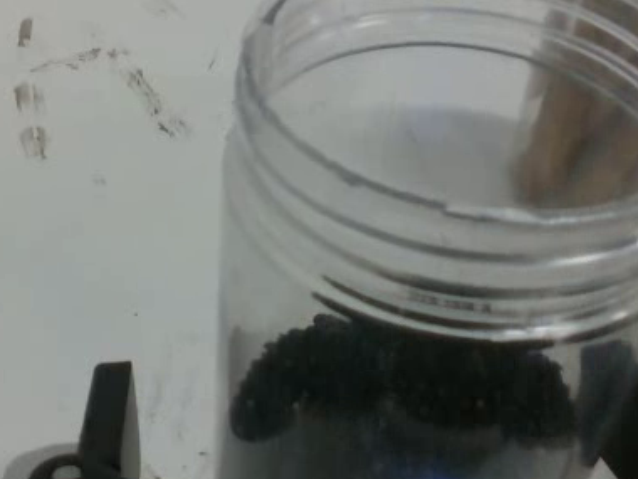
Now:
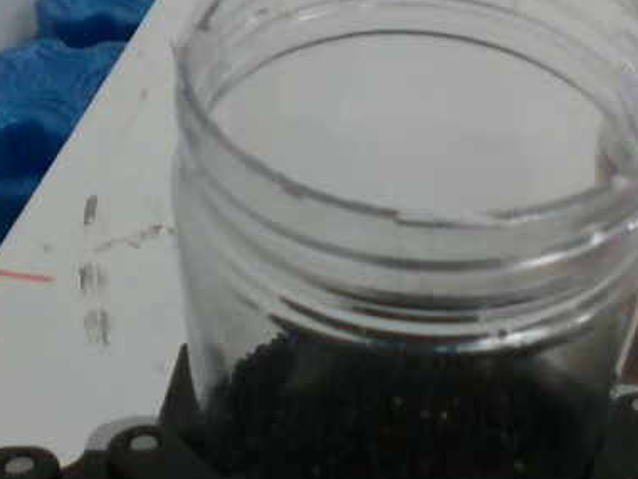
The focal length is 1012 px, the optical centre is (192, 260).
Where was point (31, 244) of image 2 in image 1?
out of view
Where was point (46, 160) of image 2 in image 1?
out of view
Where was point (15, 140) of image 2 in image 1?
out of view
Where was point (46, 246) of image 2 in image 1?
out of view
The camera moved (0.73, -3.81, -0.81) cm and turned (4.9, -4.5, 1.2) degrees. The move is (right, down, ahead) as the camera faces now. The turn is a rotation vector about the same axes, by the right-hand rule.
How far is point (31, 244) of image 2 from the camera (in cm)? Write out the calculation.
In image 1: out of view, so can't triangulate
Depth by eye ≈ 46.2 cm
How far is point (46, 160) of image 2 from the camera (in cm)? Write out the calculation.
In image 1: out of view, so can't triangulate
Depth by eye ≈ 63.9 cm
